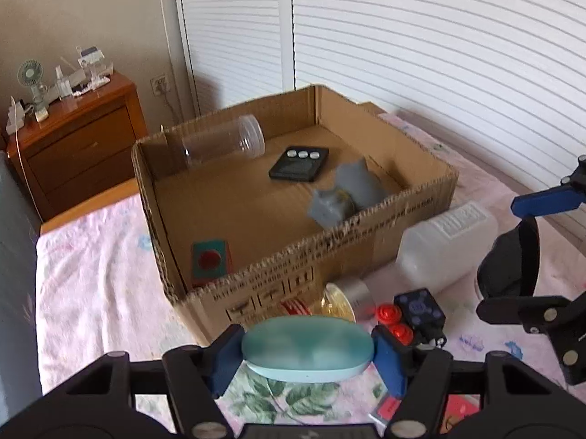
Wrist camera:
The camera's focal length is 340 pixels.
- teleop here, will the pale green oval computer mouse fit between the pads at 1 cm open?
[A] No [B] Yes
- A
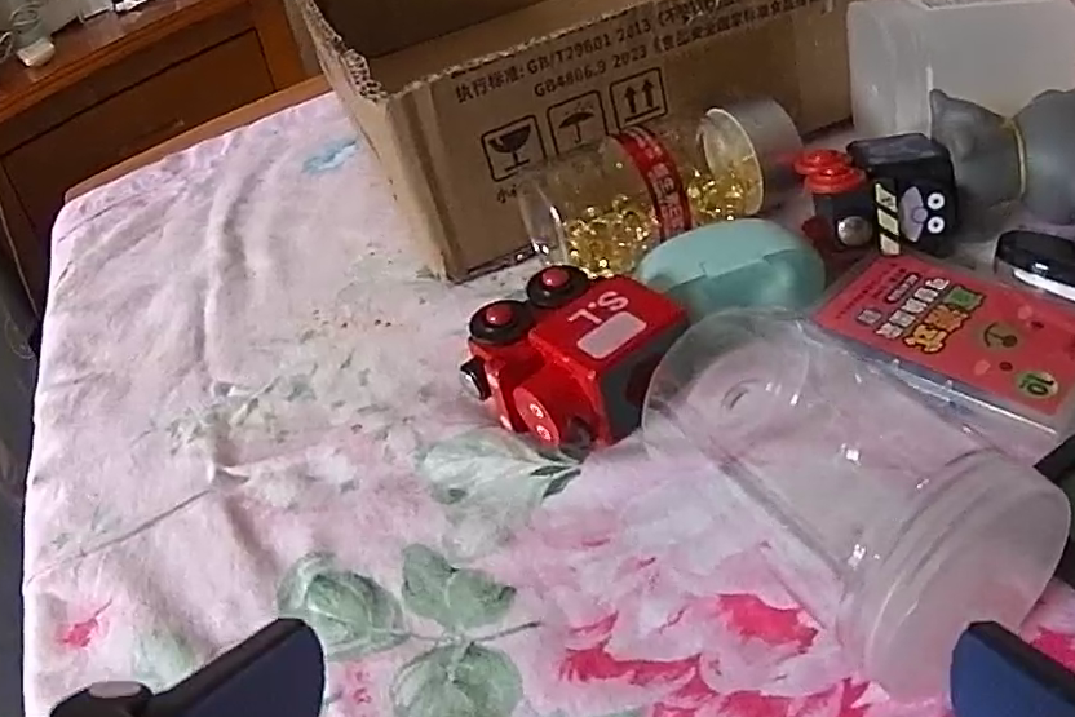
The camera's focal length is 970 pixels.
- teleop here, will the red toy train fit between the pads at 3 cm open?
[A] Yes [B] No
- B
